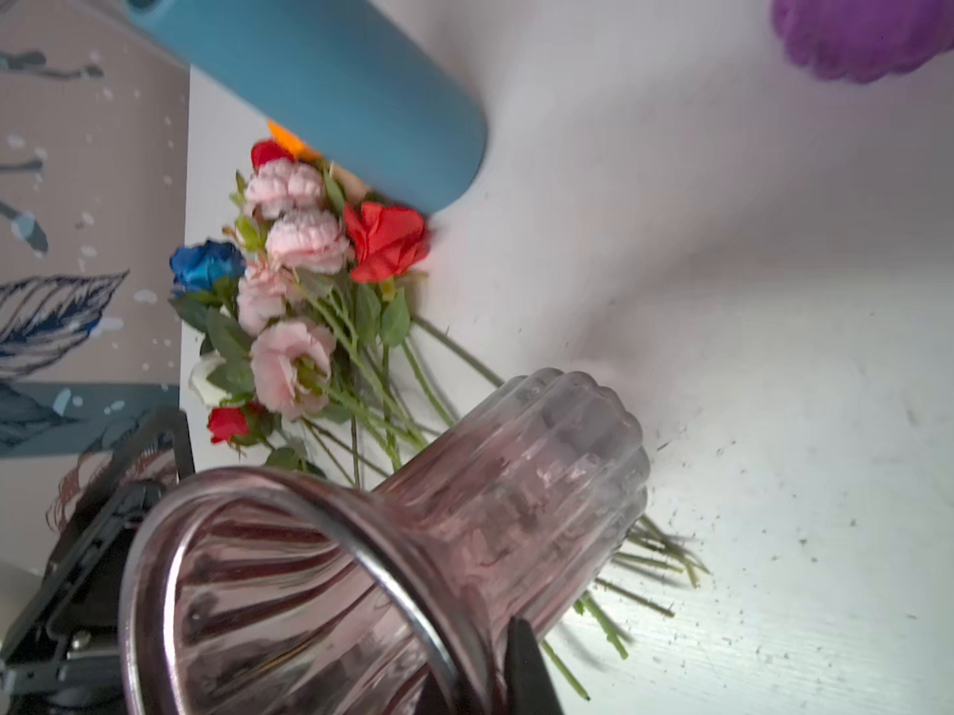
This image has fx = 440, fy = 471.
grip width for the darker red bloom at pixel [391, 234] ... 6.0 cm
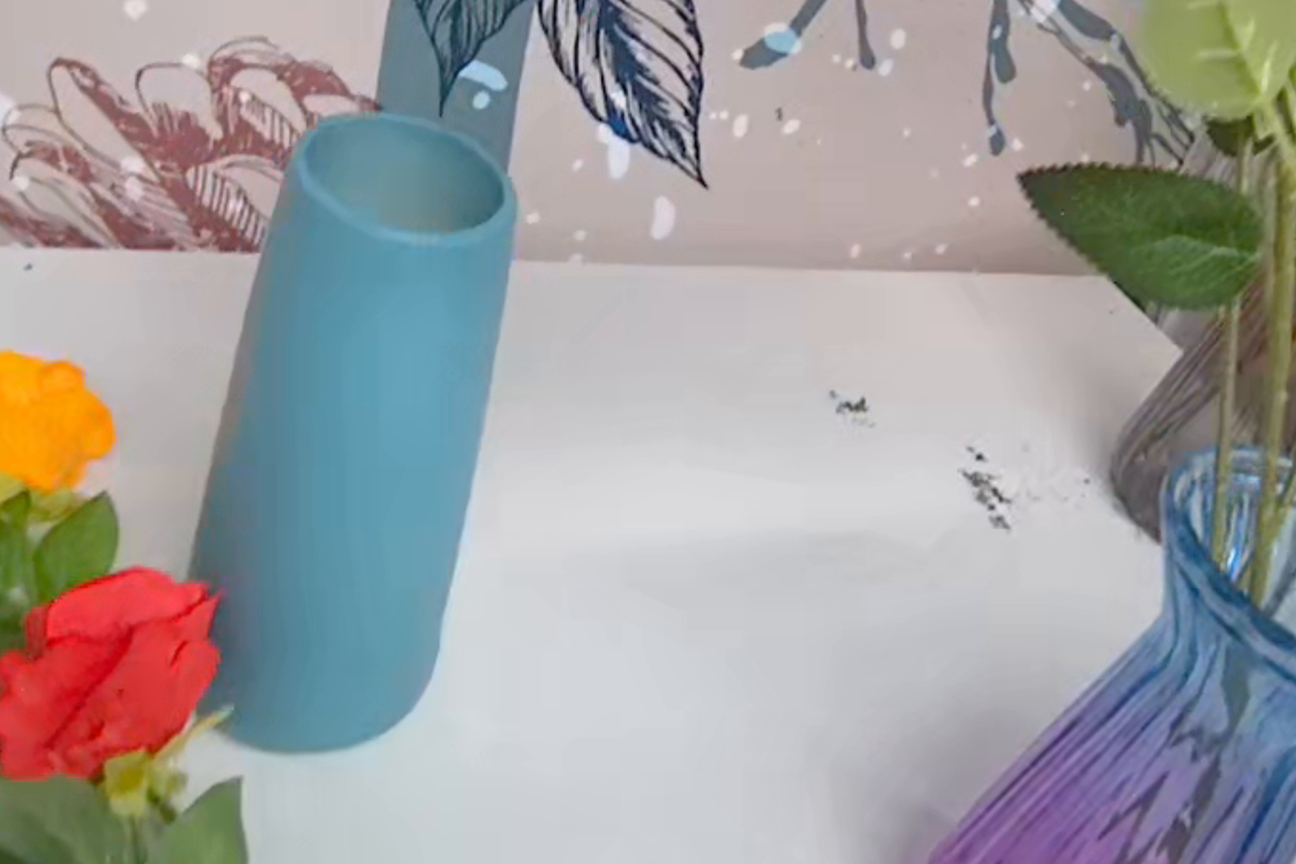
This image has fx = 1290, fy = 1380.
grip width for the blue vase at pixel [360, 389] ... 8.2 cm
